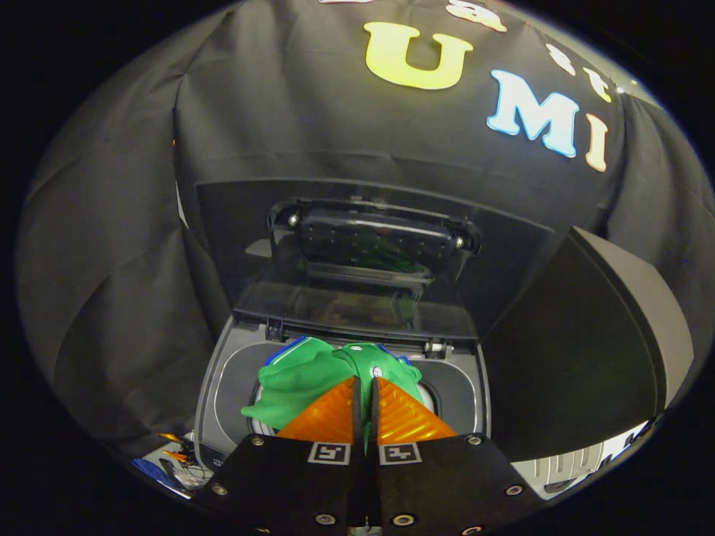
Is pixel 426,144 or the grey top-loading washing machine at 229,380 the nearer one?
The grey top-loading washing machine at 229,380
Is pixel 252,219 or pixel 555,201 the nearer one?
Pixel 252,219
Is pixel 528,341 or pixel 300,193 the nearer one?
Pixel 300,193
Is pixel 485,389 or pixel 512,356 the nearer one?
Pixel 485,389
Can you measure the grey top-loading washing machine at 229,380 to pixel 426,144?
759 mm
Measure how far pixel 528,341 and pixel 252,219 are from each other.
399 mm
